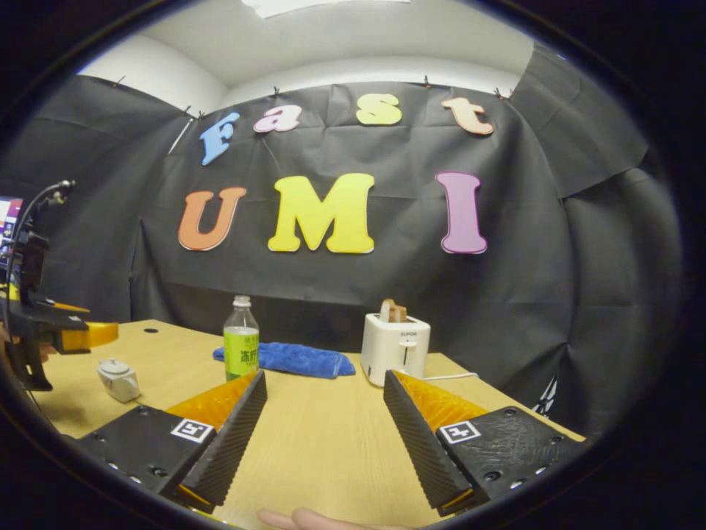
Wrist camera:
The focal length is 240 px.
does the surface at x=510, y=230 sit closer to the lens than the bottle at x=241, y=342 does
(yes/no)
Answer: no
The surface at x=229, y=400 or the surface at x=302, y=302: which one is farther away from the camera? Reply in plain English.
Answer: The farther one is the surface at x=302, y=302.
For this photo, is the surface at x=319, y=122 or the surface at x=485, y=127 closer to the camera? Reply in plain English.
Answer: The surface at x=485, y=127 is closer.
distance camera the surface at x=168, y=155
In centimeters, please. Reply in plain English.
Answer: Approximately 93 centimeters.
What distance is there between the surface at x=168, y=155 and the bottle at x=241, y=342 (centimeters)? Reply in plain English.
Answer: Roughly 144 centimeters.
